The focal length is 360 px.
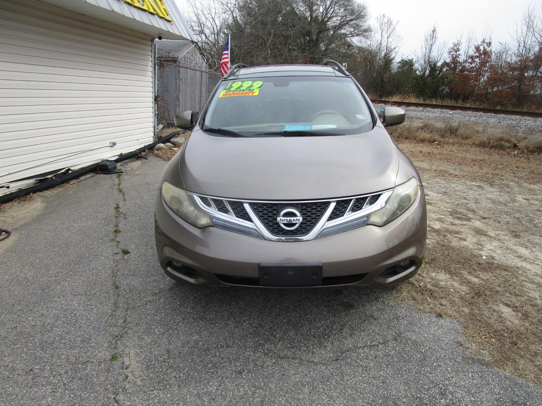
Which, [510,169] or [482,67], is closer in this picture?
[510,169]

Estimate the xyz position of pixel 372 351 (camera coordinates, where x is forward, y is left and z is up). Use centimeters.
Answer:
(222, -62, -91)

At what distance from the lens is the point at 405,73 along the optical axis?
30031mm

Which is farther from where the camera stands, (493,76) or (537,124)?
(493,76)

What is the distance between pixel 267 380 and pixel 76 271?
2.08 metres

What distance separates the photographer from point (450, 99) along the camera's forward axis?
85.3ft

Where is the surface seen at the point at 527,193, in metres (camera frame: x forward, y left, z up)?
(5.76, -4.07, 0.15)

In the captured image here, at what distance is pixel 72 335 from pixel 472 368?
246cm

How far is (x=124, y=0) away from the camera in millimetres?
6340

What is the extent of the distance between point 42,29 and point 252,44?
885 inches

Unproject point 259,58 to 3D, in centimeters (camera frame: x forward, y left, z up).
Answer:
(2683, 88, 1069)

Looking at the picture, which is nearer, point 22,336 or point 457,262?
point 22,336

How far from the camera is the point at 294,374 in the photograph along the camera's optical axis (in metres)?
2.04

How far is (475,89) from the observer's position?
82.8ft

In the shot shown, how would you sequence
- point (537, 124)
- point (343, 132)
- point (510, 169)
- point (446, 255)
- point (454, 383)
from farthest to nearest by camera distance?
point (537, 124) > point (510, 169) > point (446, 255) > point (343, 132) > point (454, 383)

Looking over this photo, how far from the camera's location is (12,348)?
2.21 meters

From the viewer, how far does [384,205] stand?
2229 mm

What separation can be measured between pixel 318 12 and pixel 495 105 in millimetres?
18192

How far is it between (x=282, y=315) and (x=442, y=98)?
28.2 metres

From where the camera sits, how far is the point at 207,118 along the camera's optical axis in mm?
3348

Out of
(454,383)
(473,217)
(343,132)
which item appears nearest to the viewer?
(454,383)

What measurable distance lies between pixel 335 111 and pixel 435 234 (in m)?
1.83

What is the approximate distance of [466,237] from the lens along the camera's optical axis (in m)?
3.91
